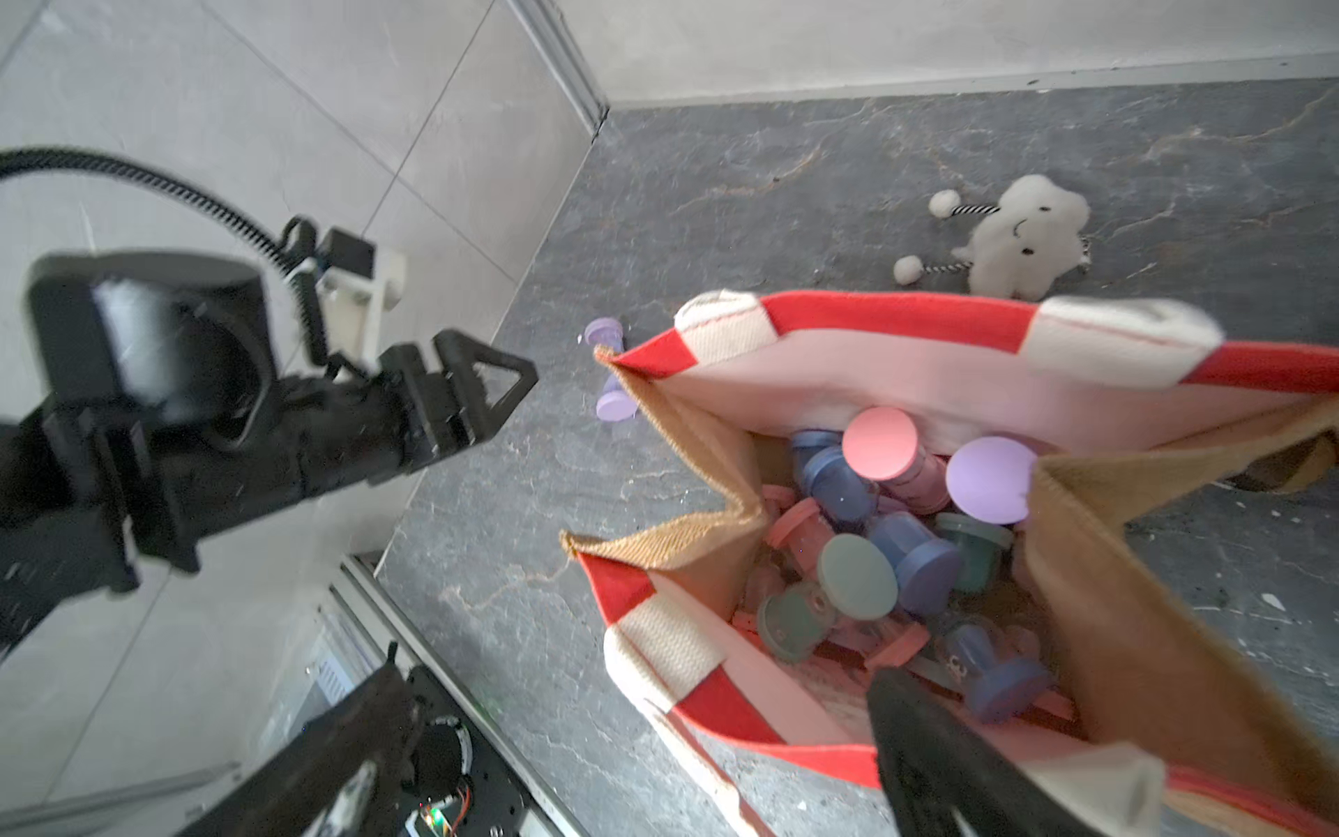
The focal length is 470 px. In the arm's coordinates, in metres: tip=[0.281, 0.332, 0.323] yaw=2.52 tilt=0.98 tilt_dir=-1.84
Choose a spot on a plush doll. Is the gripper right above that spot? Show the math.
Plush doll: at (1025, 245)
Where the gripper would land: (834, 663)
Error right in the image ≈ 0.172 m
Error up in the image ≈ 0.255 m
Image right, in the arm's axes = (cos(yaw), sin(yaw)) = (cos(2.52), sin(2.52)) = (-0.813, 0.582)
Image up, in the arm's axes = (-sin(yaw), cos(yaw)) = (-0.582, -0.813)
Move = error right × image right + error up × image up = 0.172 × (-0.813, 0.582) + 0.255 × (-0.582, -0.813) = (-0.288, -0.107) m
New position = tip + move = (0.281, 0.332) + (-0.288, -0.107) = (-0.007, 0.225) m
Distance to move = √((-0.288)² + (-0.107)²) = 0.307 m
Lined up (within 0.02 m)? 0.307 ≥ 0.02, so no
